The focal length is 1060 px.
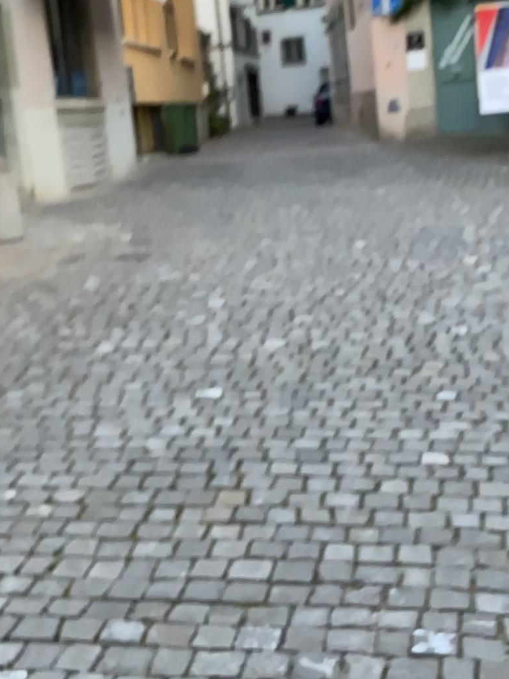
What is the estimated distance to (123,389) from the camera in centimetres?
423

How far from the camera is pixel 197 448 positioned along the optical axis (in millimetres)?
3571

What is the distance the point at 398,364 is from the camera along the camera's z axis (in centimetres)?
435

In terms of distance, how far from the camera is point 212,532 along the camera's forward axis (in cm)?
297

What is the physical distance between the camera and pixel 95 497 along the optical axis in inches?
127

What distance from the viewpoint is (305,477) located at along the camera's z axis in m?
3.29

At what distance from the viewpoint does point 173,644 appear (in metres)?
2.43

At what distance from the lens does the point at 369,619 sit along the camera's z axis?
97.7 inches
